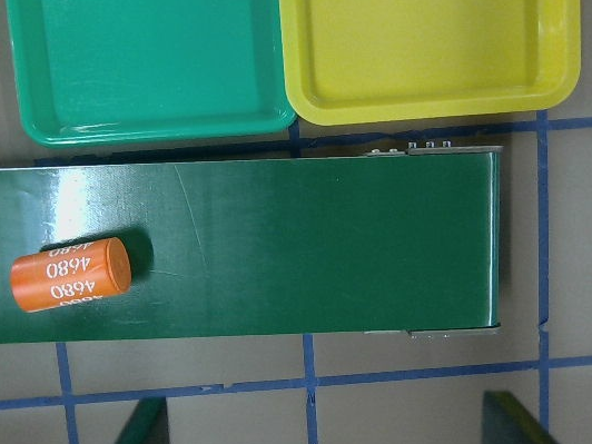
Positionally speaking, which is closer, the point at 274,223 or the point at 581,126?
the point at 274,223

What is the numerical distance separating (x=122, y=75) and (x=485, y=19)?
34.2 centimetres

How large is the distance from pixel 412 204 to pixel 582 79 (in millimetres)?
221

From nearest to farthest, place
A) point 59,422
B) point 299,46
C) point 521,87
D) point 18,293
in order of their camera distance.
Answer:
point 18,293
point 299,46
point 521,87
point 59,422

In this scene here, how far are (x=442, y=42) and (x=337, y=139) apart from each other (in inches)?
5.19

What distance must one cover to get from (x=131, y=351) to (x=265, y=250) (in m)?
0.19

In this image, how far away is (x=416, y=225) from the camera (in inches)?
17.18

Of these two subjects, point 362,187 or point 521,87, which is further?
point 521,87

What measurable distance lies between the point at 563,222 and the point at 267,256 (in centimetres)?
29.9

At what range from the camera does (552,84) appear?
47.5 centimetres

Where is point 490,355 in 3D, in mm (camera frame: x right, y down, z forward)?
(197, 136, 531)

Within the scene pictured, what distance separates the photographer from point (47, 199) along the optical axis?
1.395 ft

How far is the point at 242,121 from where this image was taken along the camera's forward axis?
472 millimetres

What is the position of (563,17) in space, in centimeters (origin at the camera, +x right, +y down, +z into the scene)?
(24.0, -18.4, 46.7)

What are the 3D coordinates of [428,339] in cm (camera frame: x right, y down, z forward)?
(13.4, 11.9, 52.6)

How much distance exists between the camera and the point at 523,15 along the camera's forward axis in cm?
48.5

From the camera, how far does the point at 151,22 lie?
1.557ft

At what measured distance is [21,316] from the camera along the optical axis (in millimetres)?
436

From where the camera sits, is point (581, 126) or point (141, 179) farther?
point (581, 126)

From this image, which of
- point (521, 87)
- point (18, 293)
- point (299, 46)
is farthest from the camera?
point (521, 87)

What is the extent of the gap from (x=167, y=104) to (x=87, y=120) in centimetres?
7.7

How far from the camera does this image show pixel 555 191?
510mm

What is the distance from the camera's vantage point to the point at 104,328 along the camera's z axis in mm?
440
